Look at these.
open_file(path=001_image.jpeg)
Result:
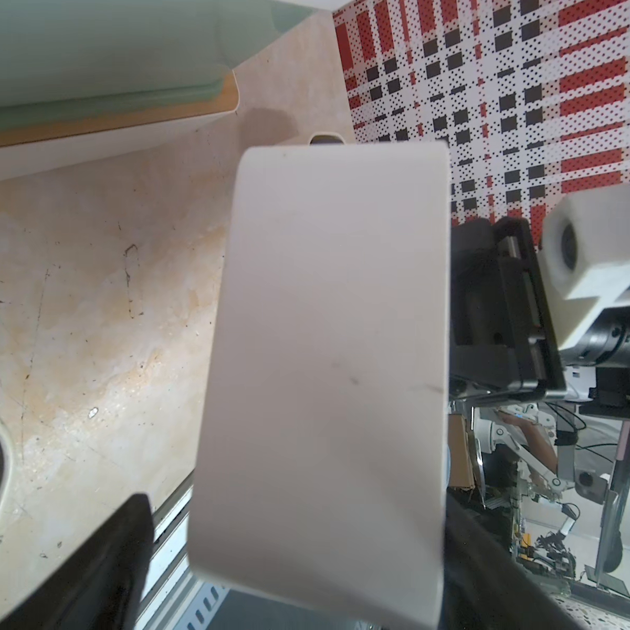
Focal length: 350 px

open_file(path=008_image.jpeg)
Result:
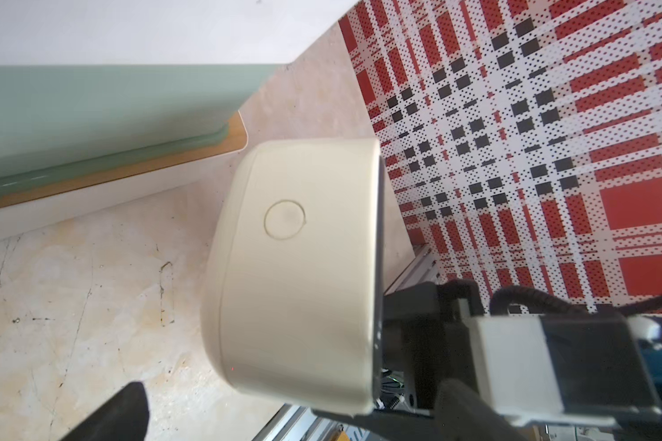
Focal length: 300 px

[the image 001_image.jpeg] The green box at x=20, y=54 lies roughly 154 mm from the fingertips.
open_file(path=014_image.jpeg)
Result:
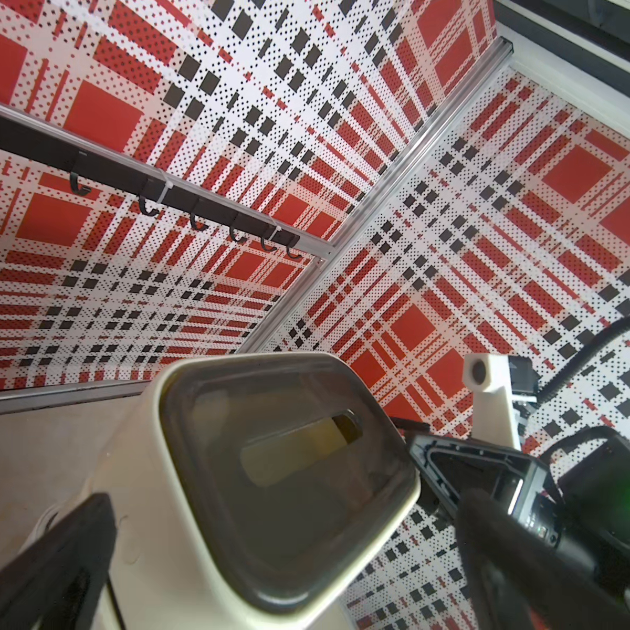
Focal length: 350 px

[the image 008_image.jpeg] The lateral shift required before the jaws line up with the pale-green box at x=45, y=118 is 98 mm to the left.
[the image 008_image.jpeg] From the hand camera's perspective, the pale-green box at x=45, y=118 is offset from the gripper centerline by 71 mm up.
